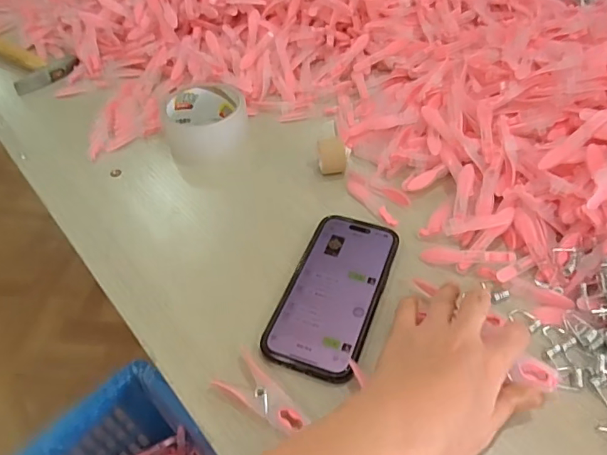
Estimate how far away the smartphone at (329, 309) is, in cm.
39.6
